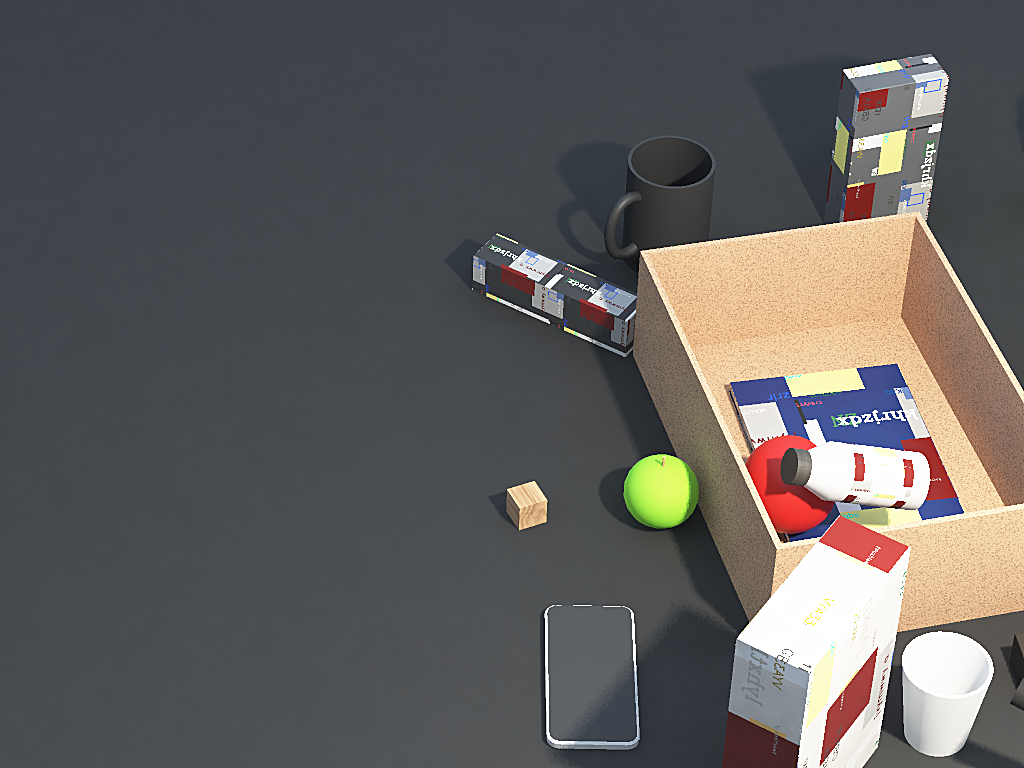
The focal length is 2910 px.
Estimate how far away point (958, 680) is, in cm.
228.2
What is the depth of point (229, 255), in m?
2.71
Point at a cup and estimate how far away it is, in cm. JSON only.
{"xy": [943, 690], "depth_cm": 229.4}
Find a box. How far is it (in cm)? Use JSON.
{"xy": [886, 139], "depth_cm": 267.8}
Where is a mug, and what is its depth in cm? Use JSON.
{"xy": [663, 198], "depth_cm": 264.2}
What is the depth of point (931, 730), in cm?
224.9
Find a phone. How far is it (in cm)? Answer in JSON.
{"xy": [591, 677], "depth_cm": 231.5}
